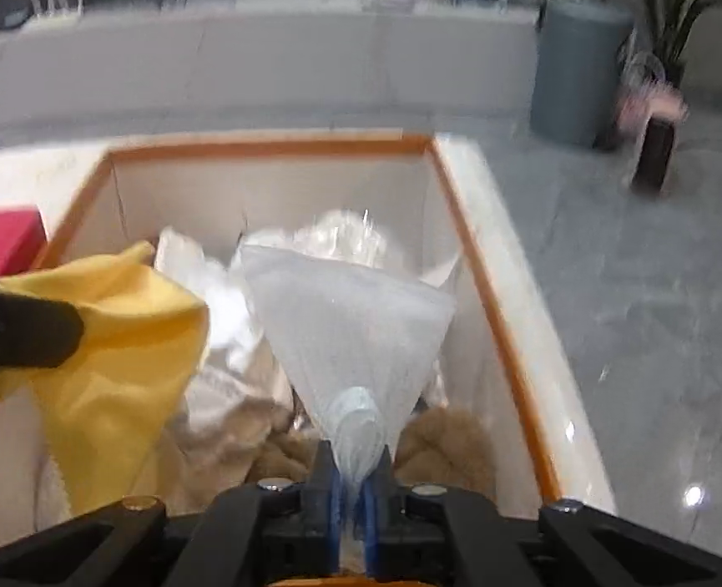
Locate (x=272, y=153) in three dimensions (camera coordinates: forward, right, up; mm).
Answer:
(379, -54, 87)

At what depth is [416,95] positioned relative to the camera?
1.739 metres

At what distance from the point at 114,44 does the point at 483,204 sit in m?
1.470

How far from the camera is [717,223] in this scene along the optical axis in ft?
4.397

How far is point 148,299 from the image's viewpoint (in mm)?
159

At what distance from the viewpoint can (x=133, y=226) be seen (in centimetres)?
39.2

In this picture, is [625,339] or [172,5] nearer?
[625,339]

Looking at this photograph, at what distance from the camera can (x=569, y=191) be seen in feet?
4.656

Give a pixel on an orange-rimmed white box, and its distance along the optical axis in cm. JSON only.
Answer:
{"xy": [482, 282], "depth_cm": 27.8}

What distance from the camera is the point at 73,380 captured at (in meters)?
0.150

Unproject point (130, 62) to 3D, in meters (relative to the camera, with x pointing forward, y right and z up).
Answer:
(1.635, -0.659, 0.668)

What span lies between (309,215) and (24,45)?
1660 mm

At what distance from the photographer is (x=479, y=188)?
57.2cm

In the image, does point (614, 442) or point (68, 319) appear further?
point (614, 442)

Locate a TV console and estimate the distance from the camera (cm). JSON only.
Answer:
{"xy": [157, 57], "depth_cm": 163.4}

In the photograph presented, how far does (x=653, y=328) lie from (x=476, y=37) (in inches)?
38.88

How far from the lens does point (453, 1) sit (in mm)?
1664

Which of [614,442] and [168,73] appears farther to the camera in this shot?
[168,73]

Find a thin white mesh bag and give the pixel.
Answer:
(349,316)

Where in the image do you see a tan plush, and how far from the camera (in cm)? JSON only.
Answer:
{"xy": [449, 441], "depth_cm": 26.0}

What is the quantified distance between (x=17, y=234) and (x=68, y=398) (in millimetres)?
185
